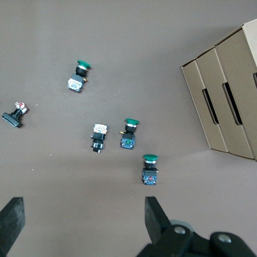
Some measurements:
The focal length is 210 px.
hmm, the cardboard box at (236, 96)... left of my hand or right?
right
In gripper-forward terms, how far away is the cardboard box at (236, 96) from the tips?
229 millimeters
